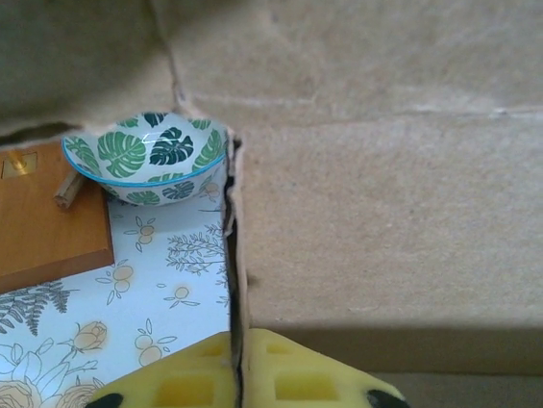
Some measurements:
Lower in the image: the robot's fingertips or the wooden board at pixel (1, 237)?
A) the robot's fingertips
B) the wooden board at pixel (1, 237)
A) the robot's fingertips

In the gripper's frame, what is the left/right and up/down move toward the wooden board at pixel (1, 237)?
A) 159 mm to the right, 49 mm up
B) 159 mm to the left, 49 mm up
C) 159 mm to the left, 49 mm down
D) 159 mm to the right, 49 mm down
C) 159 mm to the left, 49 mm down

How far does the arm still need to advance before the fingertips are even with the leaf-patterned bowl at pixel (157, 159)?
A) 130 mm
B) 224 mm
B) 224 mm

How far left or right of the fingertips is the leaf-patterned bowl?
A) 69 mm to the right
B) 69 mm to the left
B) 69 mm to the left

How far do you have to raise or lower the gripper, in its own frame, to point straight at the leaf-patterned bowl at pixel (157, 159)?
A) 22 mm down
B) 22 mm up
A) 22 mm down

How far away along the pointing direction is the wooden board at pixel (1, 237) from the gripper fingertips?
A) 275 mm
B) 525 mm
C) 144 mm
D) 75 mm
C) 144 mm

